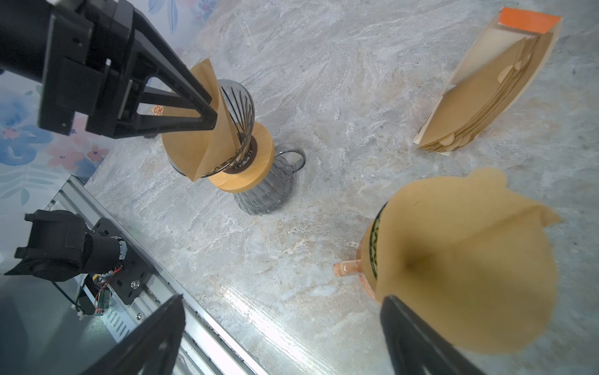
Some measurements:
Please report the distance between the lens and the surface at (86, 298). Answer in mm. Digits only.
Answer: 405
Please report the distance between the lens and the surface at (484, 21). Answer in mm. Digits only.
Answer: 366
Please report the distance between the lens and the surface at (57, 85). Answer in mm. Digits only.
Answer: 109
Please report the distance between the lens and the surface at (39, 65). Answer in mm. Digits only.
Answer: 117
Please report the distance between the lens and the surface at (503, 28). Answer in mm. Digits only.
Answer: 241
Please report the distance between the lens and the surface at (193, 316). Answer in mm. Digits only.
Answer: 87
